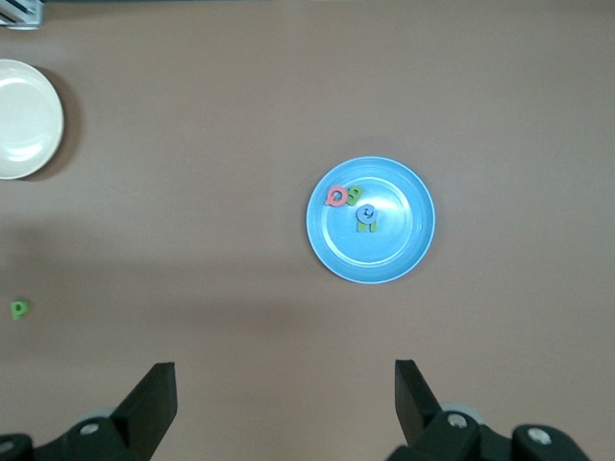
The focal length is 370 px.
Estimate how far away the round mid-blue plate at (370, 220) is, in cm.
57.4
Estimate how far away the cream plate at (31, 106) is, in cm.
62.9
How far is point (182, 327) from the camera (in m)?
0.629
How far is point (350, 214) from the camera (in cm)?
59.5
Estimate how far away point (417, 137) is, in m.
0.590
